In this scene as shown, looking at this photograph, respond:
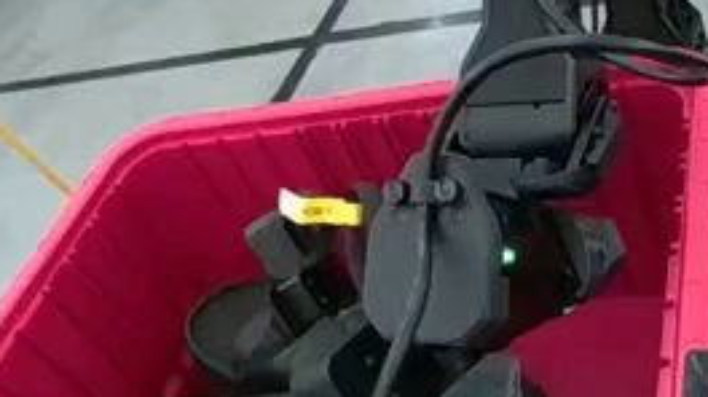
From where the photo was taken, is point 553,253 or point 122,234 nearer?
point 553,253

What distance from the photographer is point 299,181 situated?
0.644 metres

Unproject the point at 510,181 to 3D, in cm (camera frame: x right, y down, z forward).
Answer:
(7.0, -0.8, 38.2)

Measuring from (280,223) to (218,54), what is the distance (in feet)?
9.264

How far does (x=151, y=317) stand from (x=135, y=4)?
3378mm

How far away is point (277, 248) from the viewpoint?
0.457m

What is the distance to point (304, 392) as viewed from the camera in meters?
0.398

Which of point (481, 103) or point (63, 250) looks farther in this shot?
point (63, 250)

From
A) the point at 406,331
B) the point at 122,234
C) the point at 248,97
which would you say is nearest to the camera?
the point at 406,331

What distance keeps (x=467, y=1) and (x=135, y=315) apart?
2.312 metres

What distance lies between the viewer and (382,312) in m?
0.359

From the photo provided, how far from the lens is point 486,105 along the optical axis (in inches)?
16.22

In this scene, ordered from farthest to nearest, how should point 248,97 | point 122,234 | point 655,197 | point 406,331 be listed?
point 248,97 → point 122,234 → point 655,197 → point 406,331

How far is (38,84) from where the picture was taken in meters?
3.621

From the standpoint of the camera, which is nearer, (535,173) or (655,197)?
(535,173)

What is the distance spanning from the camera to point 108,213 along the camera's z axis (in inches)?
25.40

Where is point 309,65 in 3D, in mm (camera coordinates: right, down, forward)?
(-129, -429, 2905)

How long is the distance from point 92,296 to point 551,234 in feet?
1.141

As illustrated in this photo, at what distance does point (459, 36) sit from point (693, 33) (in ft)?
6.943

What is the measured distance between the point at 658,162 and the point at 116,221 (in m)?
0.378

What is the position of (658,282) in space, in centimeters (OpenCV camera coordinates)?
(21.9, 6.1, 59.8)

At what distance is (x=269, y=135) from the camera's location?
63.0 cm

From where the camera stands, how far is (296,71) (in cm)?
290.7
